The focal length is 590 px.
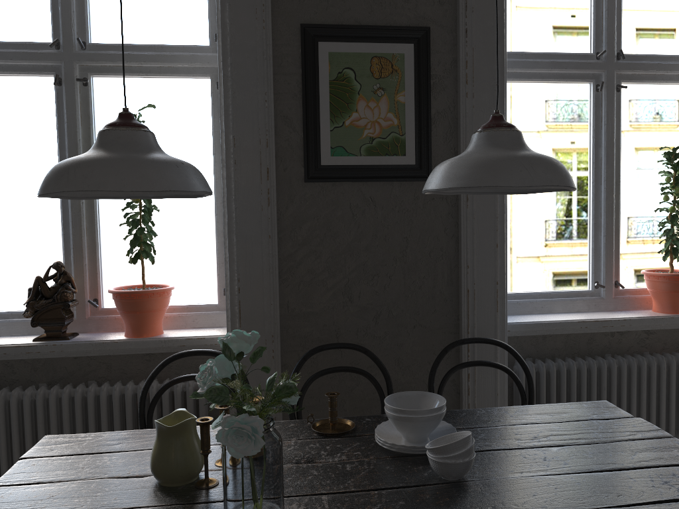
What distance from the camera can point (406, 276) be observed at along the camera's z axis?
7.96 feet

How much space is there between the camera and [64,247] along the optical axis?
8.57 feet

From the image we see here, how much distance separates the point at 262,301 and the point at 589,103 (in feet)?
6.23

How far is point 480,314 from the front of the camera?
2449 millimetres

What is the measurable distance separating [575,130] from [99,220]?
550 centimetres

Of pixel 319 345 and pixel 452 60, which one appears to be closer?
pixel 319 345

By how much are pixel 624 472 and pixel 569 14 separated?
620cm

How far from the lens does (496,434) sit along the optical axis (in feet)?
5.87

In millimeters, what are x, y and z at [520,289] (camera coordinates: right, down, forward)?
(1761, 395, 6658)

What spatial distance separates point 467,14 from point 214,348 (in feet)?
5.71

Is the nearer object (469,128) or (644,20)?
(469,128)

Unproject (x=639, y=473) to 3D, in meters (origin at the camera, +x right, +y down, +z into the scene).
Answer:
(0.70, 0.56, 1.50)

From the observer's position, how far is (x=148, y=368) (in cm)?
252

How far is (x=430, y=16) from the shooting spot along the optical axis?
2.37 meters

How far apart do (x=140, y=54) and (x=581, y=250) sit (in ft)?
17.9

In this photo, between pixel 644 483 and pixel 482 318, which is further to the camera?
pixel 482 318

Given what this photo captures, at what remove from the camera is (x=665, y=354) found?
2.78 meters

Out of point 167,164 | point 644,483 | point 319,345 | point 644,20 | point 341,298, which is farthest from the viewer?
point 644,20

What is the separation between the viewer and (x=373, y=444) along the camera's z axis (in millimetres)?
1727

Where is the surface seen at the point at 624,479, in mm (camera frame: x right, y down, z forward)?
(649, 563, 1469)

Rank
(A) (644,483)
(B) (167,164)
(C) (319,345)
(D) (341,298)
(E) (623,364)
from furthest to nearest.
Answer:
1. (E) (623,364)
2. (D) (341,298)
3. (C) (319,345)
4. (A) (644,483)
5. (B) (167,164)

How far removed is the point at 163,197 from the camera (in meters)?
1.55

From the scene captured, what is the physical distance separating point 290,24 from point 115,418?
1.74 metres
